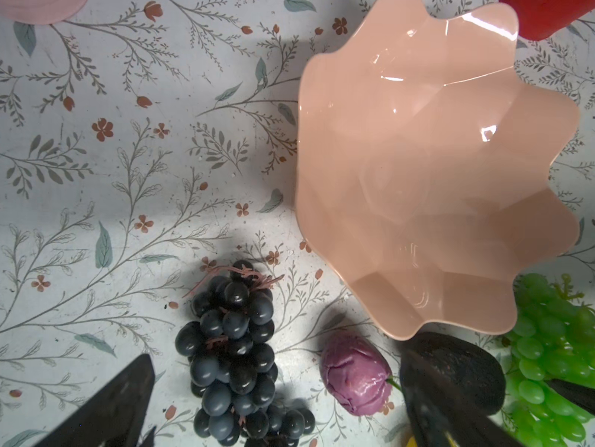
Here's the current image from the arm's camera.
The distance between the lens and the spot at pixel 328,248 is 18.6 centimetres.
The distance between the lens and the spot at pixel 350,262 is 20.3 centimetres.
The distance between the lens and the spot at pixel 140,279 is 19.9 centimetres.
